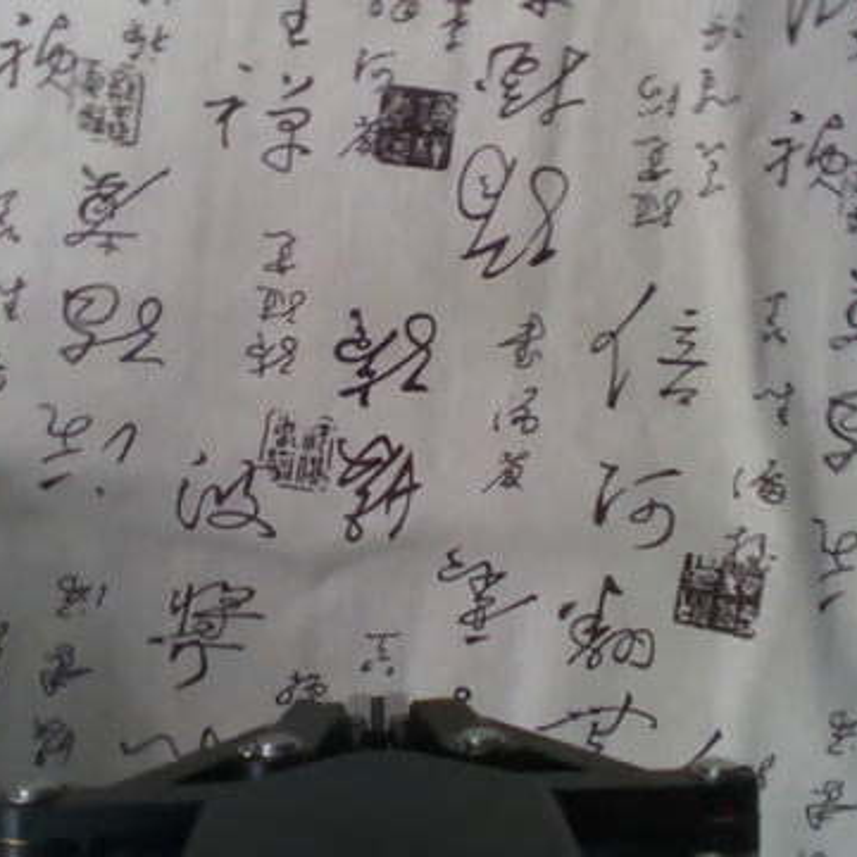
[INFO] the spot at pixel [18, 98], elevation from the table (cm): 0
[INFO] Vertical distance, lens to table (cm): 41
